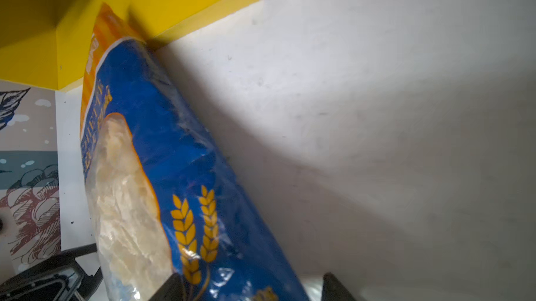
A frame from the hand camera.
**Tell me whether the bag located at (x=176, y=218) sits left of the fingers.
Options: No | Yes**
Yes

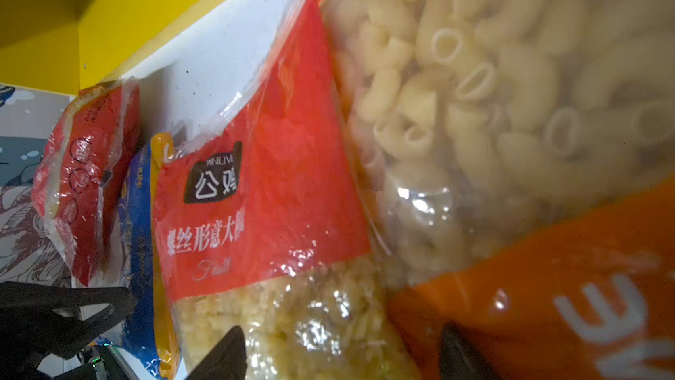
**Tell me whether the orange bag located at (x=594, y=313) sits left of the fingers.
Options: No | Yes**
No

